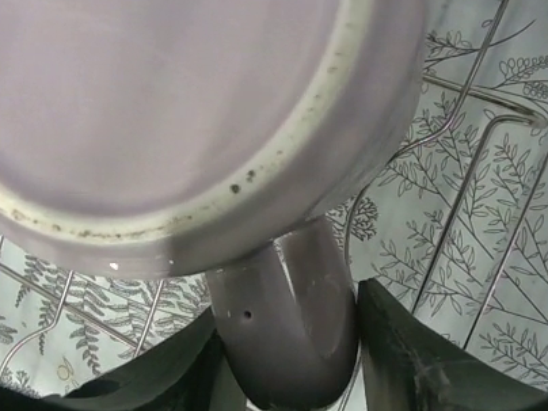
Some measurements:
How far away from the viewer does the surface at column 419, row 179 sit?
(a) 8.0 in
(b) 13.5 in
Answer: a
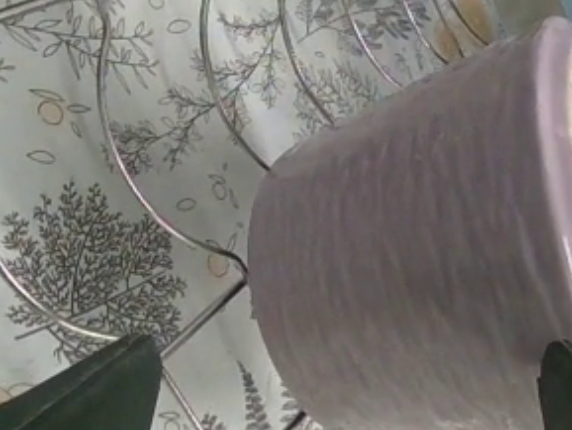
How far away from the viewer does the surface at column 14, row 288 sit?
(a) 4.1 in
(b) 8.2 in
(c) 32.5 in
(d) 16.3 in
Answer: b
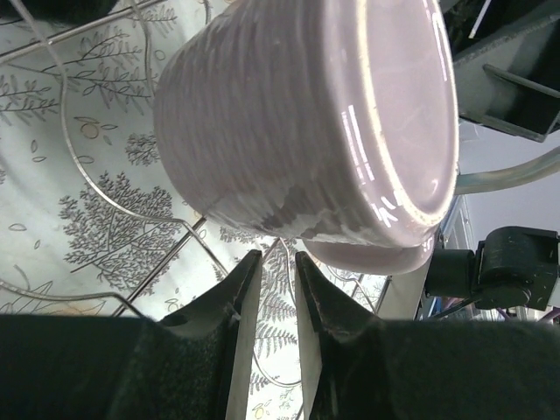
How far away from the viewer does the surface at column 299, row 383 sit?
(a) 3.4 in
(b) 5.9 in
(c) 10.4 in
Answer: c
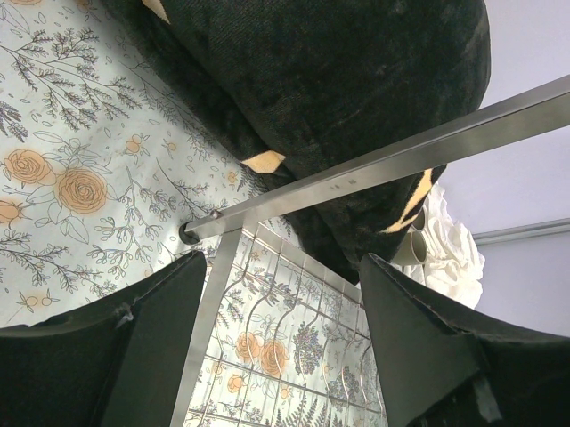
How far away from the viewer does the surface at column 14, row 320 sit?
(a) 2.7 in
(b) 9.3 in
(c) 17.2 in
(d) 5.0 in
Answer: b
